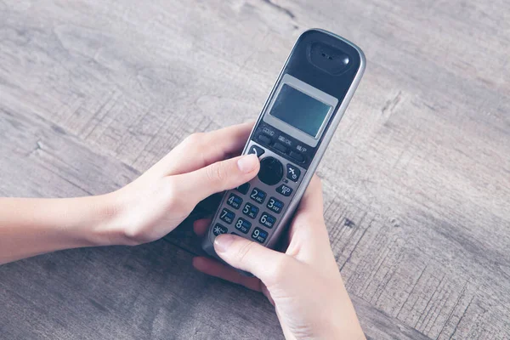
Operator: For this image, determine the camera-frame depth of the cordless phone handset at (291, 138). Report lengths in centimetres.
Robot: 48 cm
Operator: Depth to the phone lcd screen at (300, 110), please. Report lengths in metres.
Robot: 0.48 m
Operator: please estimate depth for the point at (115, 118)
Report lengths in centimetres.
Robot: 53 cm
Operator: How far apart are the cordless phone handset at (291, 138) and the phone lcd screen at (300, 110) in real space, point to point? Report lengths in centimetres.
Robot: 2 cm
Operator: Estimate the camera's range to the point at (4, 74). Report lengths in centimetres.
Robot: 54 cm
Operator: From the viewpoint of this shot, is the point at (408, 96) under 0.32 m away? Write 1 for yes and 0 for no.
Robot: 0
